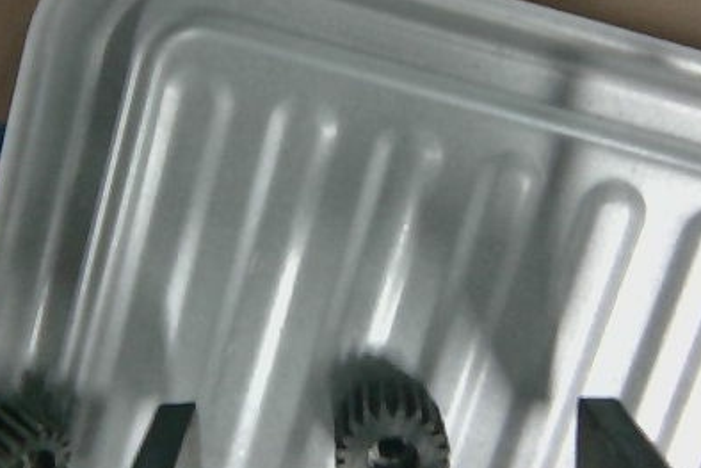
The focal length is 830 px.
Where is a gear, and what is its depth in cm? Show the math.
Location: (394, 451)
Endpoints: (337, 442), (447, 442)
Span in the image = 447 - 337 = 110 px
Real span ≈ 2.0 cm
Depth = focal length × real span / span in the image = 830 × 2.0 / 110 = 15.1 cm
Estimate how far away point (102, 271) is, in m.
0.161
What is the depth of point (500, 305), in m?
0.160
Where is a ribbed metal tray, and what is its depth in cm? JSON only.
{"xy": [294, 157], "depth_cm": 15.7}
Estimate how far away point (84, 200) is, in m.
0.158
